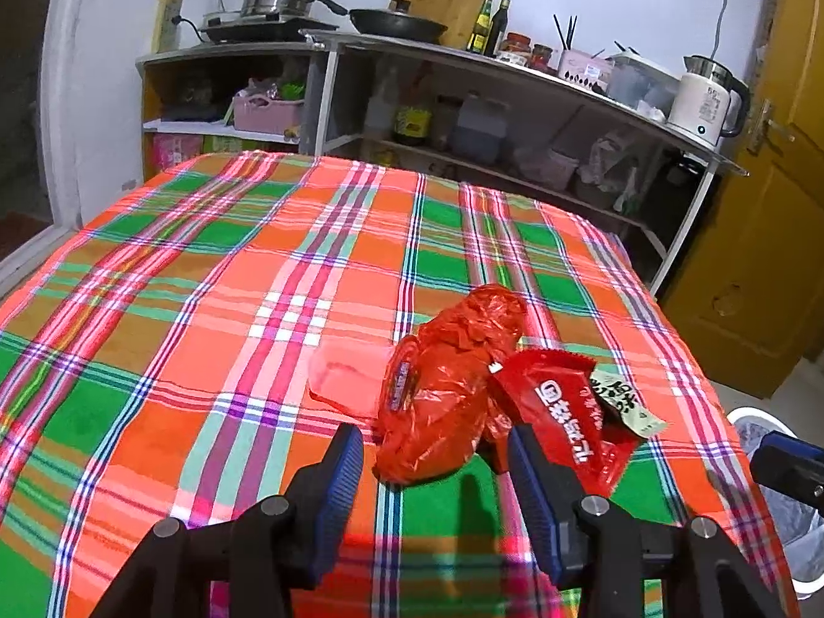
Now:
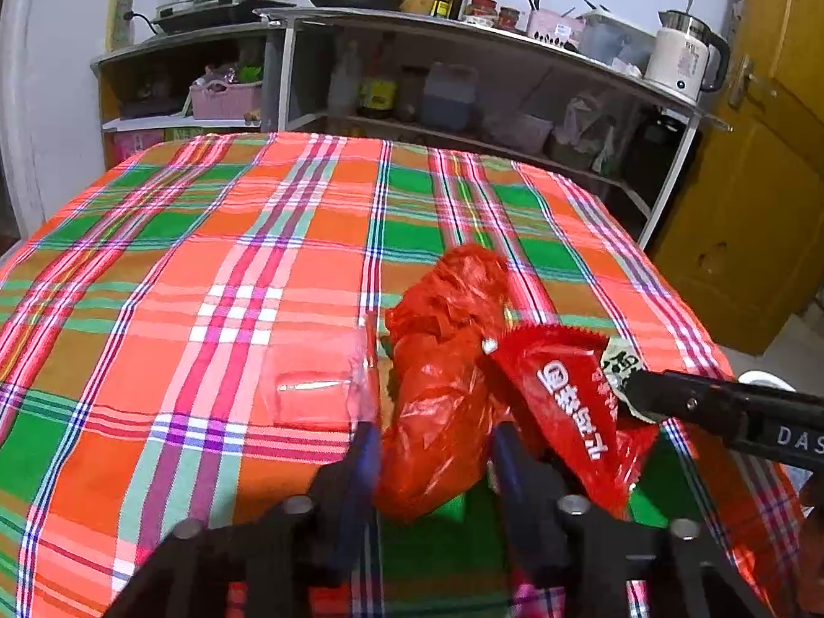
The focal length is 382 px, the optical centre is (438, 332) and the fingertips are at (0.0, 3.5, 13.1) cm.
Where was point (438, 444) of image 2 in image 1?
[438, 425]
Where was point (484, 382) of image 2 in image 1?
[485, 390]
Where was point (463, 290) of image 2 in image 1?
[484, 319]
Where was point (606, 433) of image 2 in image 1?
[592, 440]
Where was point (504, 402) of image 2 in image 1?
[500, 407]
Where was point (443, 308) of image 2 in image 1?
[465, 326]
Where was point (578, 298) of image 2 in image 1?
[582, 329]
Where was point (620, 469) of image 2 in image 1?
[604, 471]
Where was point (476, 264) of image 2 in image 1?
[500, 302]
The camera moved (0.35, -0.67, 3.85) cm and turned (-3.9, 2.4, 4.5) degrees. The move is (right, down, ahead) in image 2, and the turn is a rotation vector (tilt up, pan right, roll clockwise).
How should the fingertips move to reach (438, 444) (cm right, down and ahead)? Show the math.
Same point in image 1: (438, 425)
Lens distortion: small
Corrected for the turn = (438, 425) rotated by (3.9, -2.4, -4.5) degrees = (428, 398)
Disparity in y = 398 - 444 = -46 px
Pixels from centre = 398 - 332 = 66 px
Depth = (focal length * move down - pixels from centre * move ahead) / disparity = (382 * (-0.67) - 66 * 3.85) / (-46) = (-255.94 - 254.1) / (-46) = -510.04 / (-46) = 11.1 cm
Right of the camera = (x - centre x) * depth / focal length = (438 - 438) * 11.1 / 382 = 0.0 cm
Down from the camera = (y - centre y) * depth / focal length = (444 - 332) * 11.1 / 382 = 3.3 cm
Offset = (right, down, depth) - fingertips = (0.0, 3.3, 11.1) - (0.0, 3.5, 13.1) = (0.0, -0.2, -2.0) cm
Would the fingertips close on that exact spot? yes
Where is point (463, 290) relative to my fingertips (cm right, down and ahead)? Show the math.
Same point in image 1: (484, 319)
Lens distortion: small
Corrected for the turn = (484, 319) rotated by (3.9, -2.4, -4.5) degrees = (466, 290)
Disparity in x = 466 - 463 = 3 px, too small to triangulate
Depth by eye ~ 15.1 cm
Right of the camera = (x - centre x) * depth / focal length = (463 - 438) * 15.1 / 382 = 1.0 cm
Down from the camera = (y - centre y) * depth / focal length = (290 - 332) * 15.1 / 382 = -1.7 cm
Offset = (right, down, depth) - fingertips = (1.0, -1.7, 15.1) - (0.0, 3.5, 13.1) = (1.0, -5.2, 2.0) cm
Would the fingertips close on that exact spot? no
